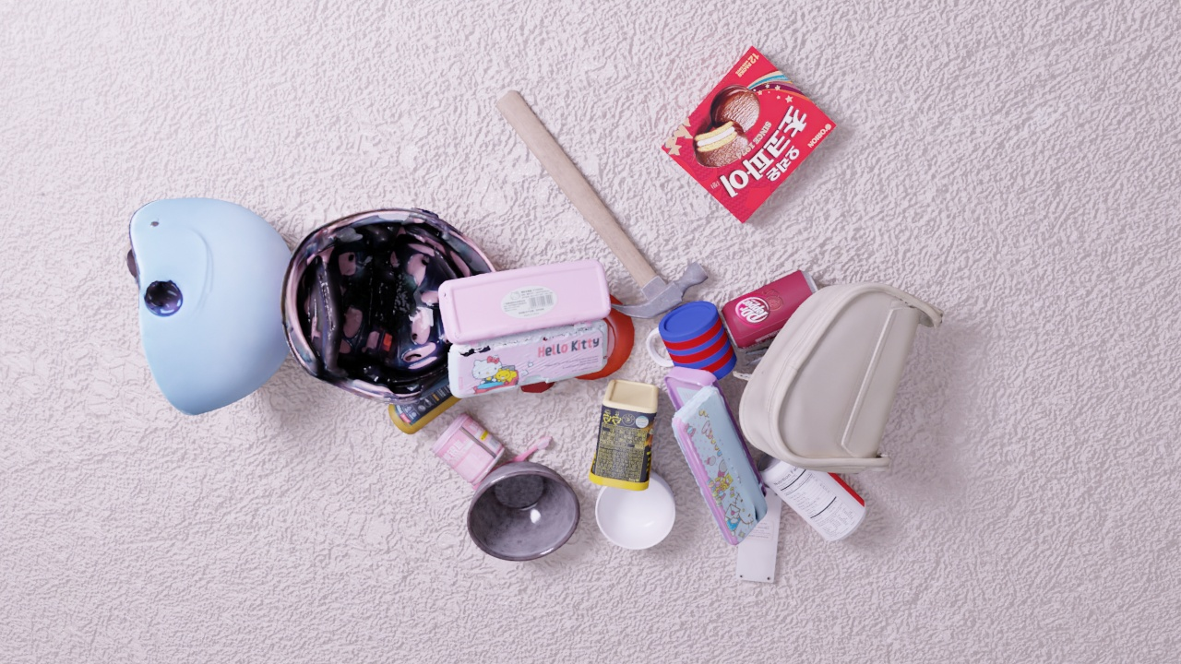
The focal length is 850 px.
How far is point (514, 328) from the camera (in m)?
0.963
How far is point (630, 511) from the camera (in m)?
1.082
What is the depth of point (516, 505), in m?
1.073
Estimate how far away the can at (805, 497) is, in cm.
106.8
